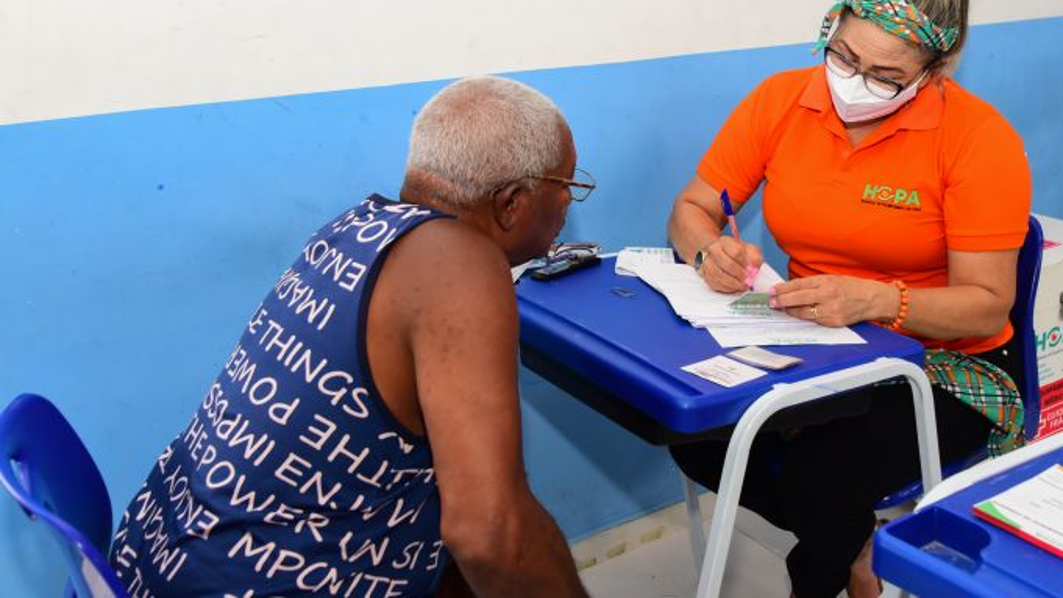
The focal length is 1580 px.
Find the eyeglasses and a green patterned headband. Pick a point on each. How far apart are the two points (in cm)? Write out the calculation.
Eyeglasses: pixel (868, 78), depth ≈ 238.5 cm
Green patterned headband: pixel (890, 17), depth ≈ 234.1 cm
Gap across the image ≈ 9.1 cm
Depth gap = 238.5 - 234.1 = 4.4 cm
Total distance = √(gap across the image² + depth gap²) = √(9.1² + 4.4²) = 10.1 cm
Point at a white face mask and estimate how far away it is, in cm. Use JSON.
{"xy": [863, 99], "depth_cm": 239.0}
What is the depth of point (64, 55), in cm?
219.2
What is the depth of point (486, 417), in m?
1.737
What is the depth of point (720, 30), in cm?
283.2
